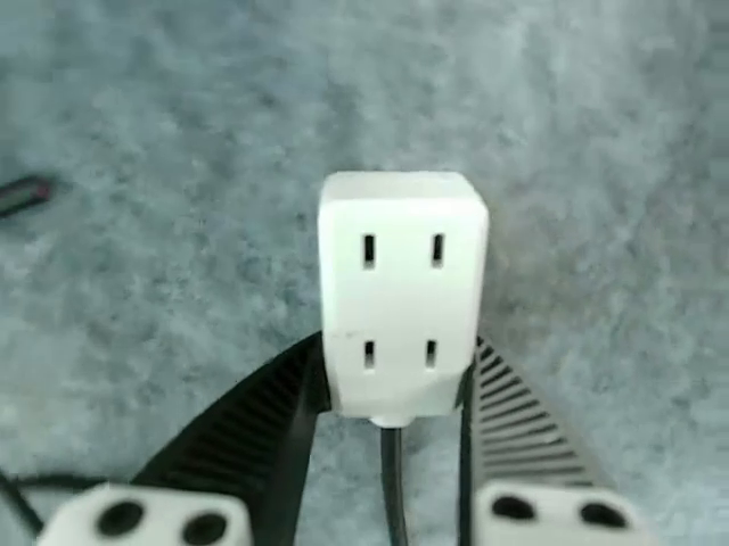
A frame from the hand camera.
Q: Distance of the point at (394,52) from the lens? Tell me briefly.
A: About 9.1 centimetres.
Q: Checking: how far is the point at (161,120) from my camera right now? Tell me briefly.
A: Depth: 9.5 centimetres.
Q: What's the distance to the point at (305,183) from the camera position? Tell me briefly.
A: Roughly 10.1 centimetres.
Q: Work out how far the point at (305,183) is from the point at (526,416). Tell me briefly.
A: They're about 6.1 centimetres apart.
